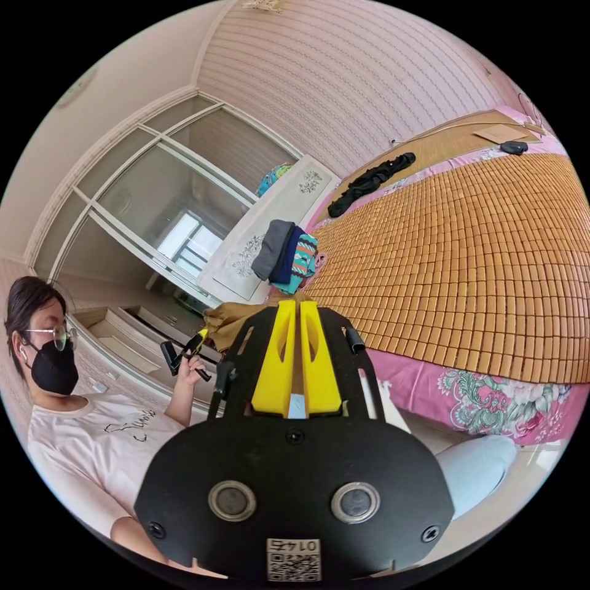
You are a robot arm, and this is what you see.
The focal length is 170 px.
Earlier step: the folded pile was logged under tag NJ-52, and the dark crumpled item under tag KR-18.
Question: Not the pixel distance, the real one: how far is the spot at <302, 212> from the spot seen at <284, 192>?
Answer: 1.1 feet

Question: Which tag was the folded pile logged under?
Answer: Tag NJ-52

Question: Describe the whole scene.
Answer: A person in glasses, a black face mask and a white top sits beside a bed in a bedroom, with a black and yellow gripper in the foreground. The bed has pink bedding under a tan tiled mat, with a small pile of folded fabric near its edge and a dark crumpled item farther back. Behind are large framed glass panels and pale patterned wallpaper.

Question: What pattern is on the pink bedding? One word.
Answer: Floral

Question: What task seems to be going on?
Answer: Someone seems to be folding and stacking clothes on a bed using hand-held grippers.

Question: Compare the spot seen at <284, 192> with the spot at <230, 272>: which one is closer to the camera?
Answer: The spot at <230, 272>

